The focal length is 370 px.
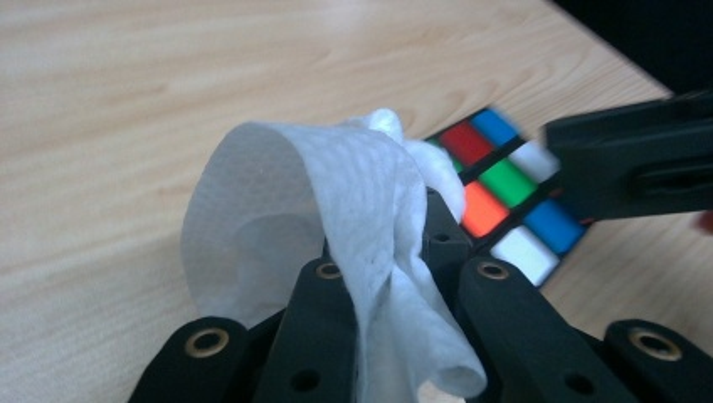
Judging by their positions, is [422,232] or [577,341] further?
[422,232]

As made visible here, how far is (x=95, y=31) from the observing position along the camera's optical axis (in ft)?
0.608

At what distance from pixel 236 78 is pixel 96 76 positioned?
0.206 ft

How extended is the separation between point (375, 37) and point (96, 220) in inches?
7.86

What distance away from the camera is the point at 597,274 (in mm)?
181

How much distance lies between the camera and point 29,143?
0.142m

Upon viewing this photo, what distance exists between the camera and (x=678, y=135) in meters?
0.091

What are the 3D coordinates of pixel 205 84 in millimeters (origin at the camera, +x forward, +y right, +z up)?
(184, -76, 59)

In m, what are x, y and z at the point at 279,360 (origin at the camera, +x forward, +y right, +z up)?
(0.053, -0.011, -0.023)

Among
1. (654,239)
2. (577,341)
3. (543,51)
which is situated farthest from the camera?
(543,51)

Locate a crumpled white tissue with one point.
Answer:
[320, 183]

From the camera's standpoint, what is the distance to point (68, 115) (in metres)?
0.153

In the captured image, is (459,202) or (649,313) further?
(649,313)

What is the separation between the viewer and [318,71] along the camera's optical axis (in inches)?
8.41

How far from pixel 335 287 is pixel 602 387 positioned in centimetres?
4.2

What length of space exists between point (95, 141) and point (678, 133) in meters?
0.198

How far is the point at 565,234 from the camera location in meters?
0.107

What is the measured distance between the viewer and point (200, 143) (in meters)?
0.163
